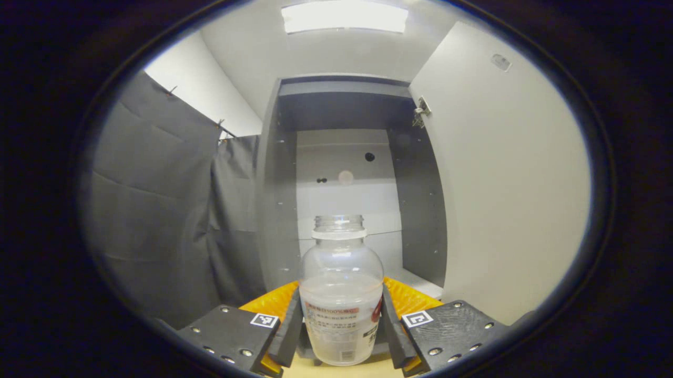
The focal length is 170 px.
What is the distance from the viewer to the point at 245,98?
2.000m

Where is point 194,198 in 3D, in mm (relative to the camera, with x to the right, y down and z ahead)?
(-876, 49, 776)

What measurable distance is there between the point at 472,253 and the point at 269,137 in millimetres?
486

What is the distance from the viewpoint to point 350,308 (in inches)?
3.24

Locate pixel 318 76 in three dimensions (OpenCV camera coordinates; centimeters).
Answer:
(-5.2, -39.0, 39.3)

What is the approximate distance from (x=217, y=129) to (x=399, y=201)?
4.887ft

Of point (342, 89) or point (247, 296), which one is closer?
point (342, 89)

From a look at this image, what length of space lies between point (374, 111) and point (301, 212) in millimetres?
458

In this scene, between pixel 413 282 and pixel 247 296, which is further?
pixel 247 296

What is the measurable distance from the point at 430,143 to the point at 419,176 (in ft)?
0.364

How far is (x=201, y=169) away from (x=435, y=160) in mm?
1269

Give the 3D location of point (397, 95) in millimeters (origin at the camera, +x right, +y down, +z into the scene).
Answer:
(186, -327, 406)

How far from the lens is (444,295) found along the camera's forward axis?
243mm

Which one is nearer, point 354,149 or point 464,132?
point 464,132

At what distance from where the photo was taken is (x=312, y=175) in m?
0.562

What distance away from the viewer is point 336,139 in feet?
1.910

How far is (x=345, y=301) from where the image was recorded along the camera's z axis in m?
0.085

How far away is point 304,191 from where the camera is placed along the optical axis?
0.553 m

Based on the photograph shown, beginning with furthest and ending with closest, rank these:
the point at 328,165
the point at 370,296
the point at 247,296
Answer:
the point at 247,296 → the point at 328,165 → the point at 370,296

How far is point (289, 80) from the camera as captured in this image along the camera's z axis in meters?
0.385

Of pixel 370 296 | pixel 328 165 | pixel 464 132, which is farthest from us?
pixel 328 165

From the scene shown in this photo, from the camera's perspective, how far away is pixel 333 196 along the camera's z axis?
0.560m

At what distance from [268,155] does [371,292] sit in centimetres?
33.7
